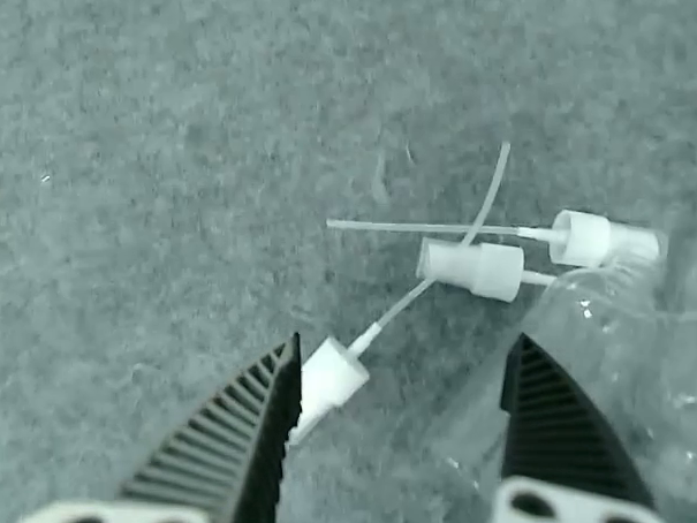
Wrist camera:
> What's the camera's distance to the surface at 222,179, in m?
0.196 meters.
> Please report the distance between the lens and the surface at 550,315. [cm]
19.2 centimeters.
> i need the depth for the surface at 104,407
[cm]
19.2 centimeters.
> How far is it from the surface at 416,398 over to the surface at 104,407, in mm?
114 millimeters.
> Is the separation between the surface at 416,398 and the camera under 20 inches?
Yes.
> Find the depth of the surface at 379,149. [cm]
19.7 centimeters.
